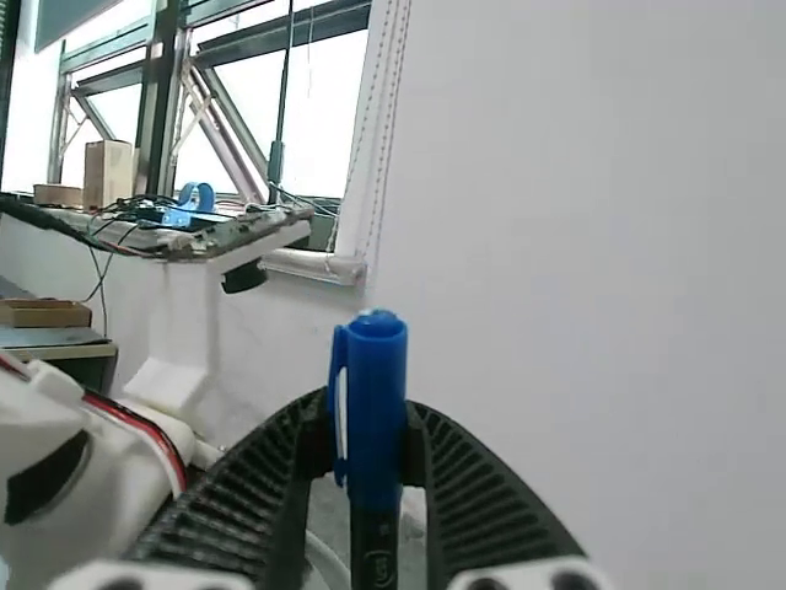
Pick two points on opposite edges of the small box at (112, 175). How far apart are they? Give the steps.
True span ~ 12.5 cm
Opposite edges: (85, 174), (133, 176)
Span in the image = sqrt((133 - 85)**2 + (176 - 174)**2) = 48 px
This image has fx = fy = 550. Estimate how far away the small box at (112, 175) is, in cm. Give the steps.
Distance from the camera = focal length * true span / span in the image = 550 * 12.5 / 48 = 143.2 cm
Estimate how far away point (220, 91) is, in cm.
135.2
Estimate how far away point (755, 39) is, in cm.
40.7
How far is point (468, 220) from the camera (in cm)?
57.3
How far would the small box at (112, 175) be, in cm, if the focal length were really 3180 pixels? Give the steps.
Distance from the camera = focal length * true span / span in the image = 3180 * 12.5 / 48 = 828.1 cm
